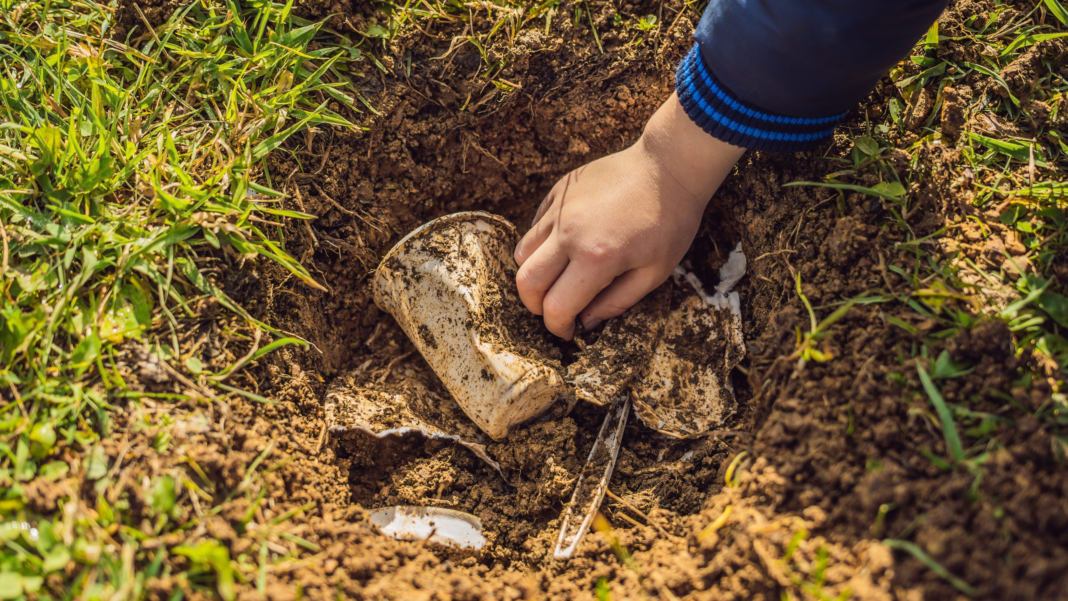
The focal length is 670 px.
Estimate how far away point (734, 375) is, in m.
0.34
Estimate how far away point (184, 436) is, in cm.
25.9
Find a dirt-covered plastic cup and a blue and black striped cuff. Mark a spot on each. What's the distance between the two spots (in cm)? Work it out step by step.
Dirt-covered plastic cup: pixel (470, 318), depth ~ 32.6 cm
Blue and black striped cuff: pixel (743, 115), depth ~ 29.8 cm
Offset across the image ~ 15.5 cm
Depth offset = 32.6 - 29.8 = 2.8 cm
Distance = sqrt(offset across the image**2 + depth offset**2) = sqrt(15.5**2 + 2.8**2) = 15.8 cm
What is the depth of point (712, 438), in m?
0.32
